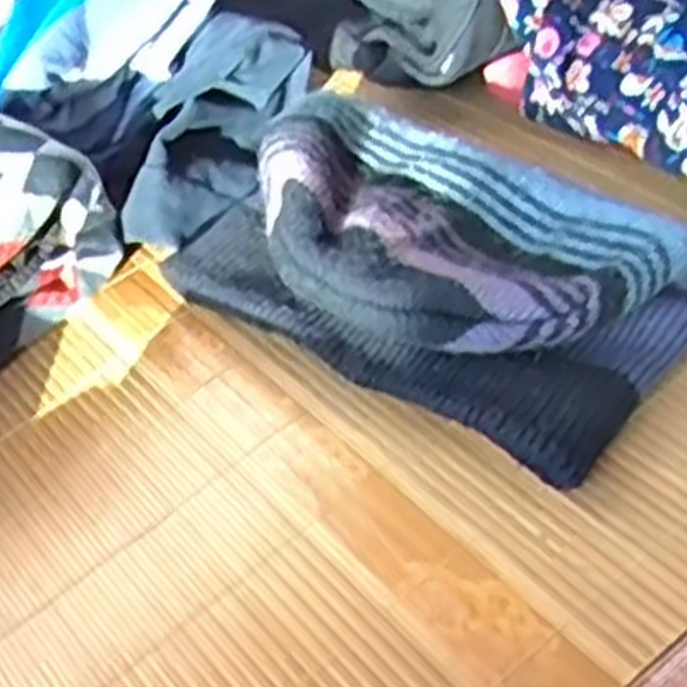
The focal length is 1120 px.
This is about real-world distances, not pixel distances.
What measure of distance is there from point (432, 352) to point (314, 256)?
64mm

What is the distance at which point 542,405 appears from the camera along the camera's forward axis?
41.7cm

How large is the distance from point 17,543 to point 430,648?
18.2cm

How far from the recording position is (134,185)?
0.567 metres

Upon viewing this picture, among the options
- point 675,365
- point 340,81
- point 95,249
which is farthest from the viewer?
point 340,81

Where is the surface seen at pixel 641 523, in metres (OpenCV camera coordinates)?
(0.110, 0.066, 0.405)

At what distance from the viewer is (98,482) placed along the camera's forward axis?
1.565 feet

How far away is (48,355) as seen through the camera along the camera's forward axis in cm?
54.4

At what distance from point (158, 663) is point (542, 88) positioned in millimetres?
323

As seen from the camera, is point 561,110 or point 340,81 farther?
point 340,81

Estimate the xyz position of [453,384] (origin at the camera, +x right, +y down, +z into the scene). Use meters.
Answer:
(0.043, 0.016, 0.432)

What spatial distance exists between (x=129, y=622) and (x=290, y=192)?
188 millimetres

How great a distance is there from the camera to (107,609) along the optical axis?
42.6 centimetres

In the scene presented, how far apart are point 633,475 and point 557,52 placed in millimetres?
214

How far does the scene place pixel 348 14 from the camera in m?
0.657

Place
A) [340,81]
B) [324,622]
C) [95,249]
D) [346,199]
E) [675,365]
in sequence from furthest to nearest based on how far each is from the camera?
1. [340,81]
2. [95,249]
3. [346,199]
4. [675,365]
5. [324,622]

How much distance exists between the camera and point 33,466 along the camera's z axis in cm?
49.1

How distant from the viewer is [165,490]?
18.25 inches

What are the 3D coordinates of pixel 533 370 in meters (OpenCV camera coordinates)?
(0.074, 0.011, 0.430)

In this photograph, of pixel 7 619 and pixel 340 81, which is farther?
pixel 340 81

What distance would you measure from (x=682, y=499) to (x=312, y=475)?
0.145 metres

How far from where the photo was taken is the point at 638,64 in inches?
19.39

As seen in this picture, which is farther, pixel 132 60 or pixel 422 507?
pixel 132 60
